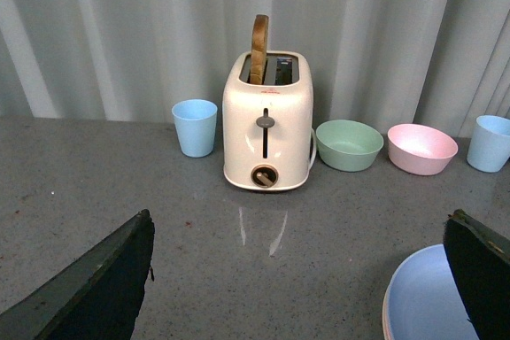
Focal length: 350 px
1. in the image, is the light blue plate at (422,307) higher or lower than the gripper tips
lower
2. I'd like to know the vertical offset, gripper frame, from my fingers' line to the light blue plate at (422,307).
273 mm down
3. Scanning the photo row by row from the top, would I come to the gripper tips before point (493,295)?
yes
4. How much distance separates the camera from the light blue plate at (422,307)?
384 mm
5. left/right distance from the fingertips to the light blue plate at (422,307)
163 mm right
